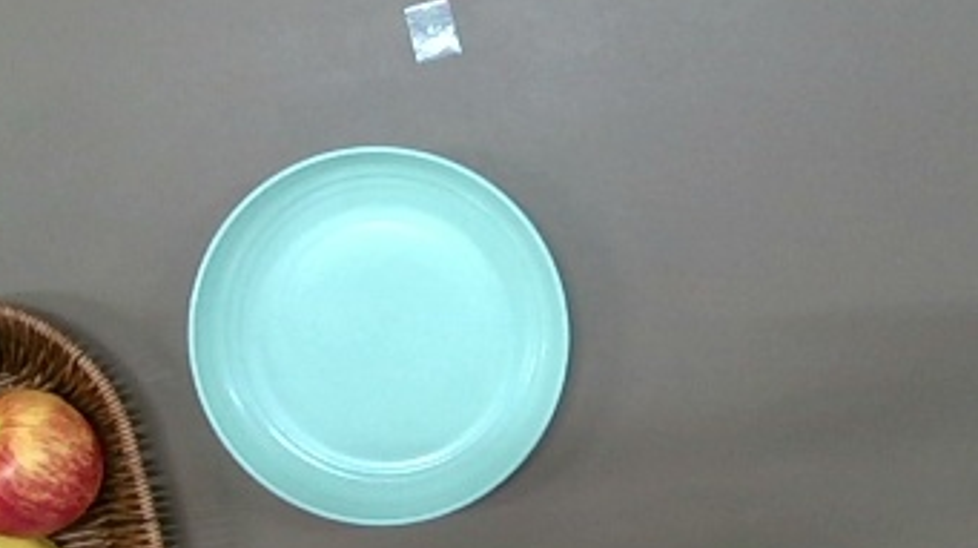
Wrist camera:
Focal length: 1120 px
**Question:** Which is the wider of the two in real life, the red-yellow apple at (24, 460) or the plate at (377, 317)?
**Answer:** The plate.

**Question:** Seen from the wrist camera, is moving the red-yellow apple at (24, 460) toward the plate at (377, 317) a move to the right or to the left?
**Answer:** Right.

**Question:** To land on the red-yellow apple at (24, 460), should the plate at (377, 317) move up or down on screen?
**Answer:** Down.

